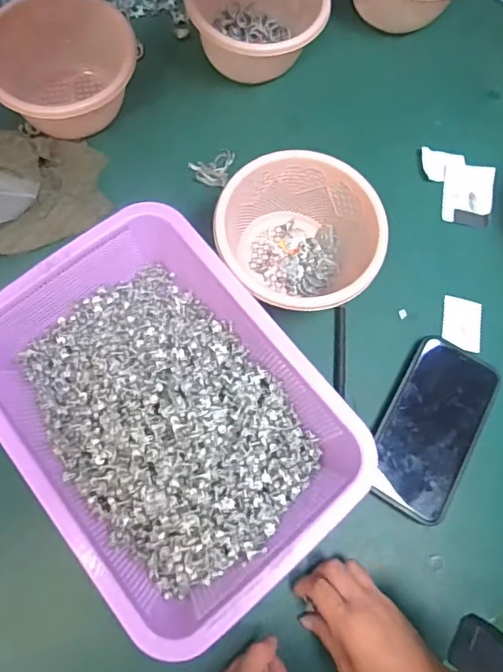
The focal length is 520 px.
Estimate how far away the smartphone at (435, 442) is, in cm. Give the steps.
Opposite edges: (462, 349), (392, 506)
Real size across the view ≈ 15.9 cm
Apparent size = √((462 − 392)² + (506 − 349)²) = 172 px
Depth = focal length × real size ÷ apparent size = 520 × 15.9 ÷ 172 = 48.1 cm
